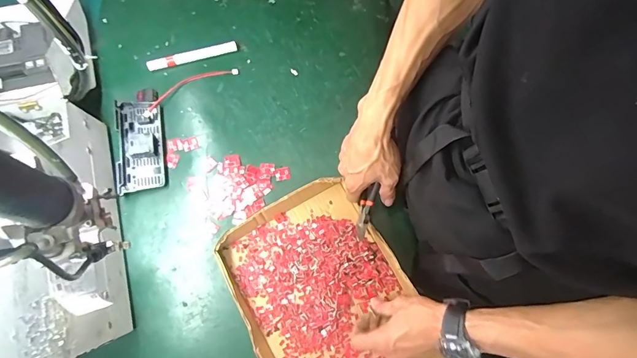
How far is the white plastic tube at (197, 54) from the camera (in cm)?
64.9
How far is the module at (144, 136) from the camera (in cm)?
61.7
